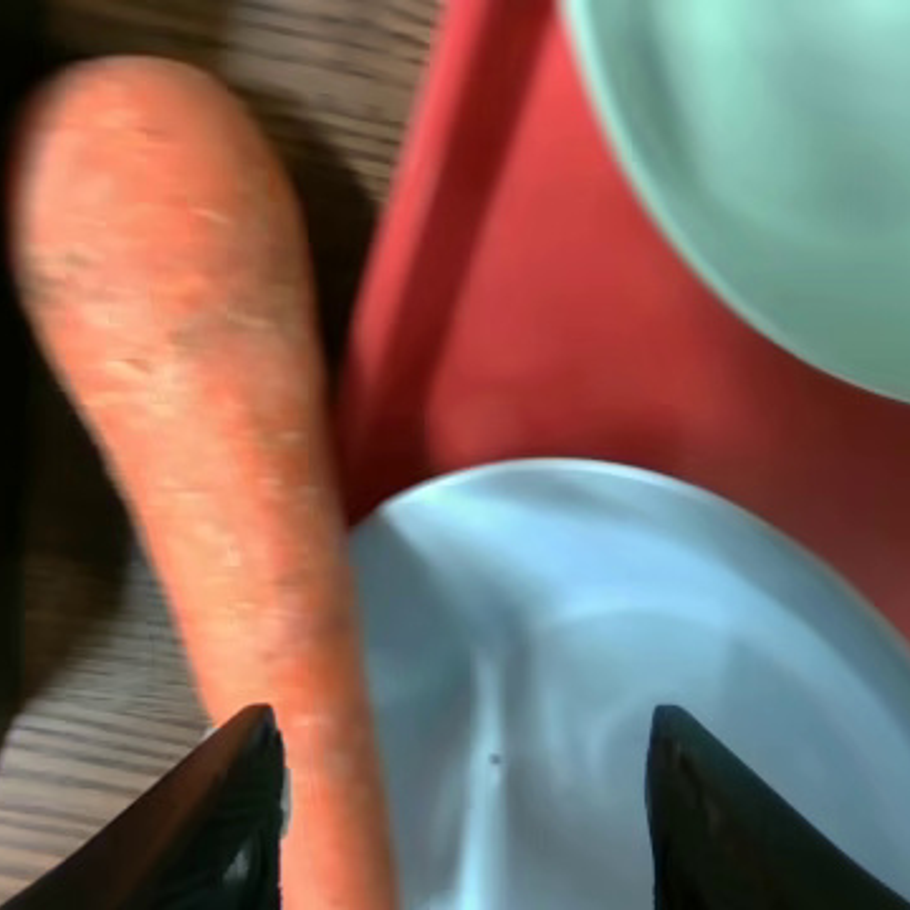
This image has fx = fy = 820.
how far forward must the claw go to be level with the plate at (580, 595)
Approximately 1.9 in.
What's the move from fingertips to the carrot at (157, 218), per gripper axis?
1.5 in to the left, 2.1 in up and 1.4 in forward.
Relative to my fingertips, how far to the side is the plate at (580, 595)?
0.8 in to the right.
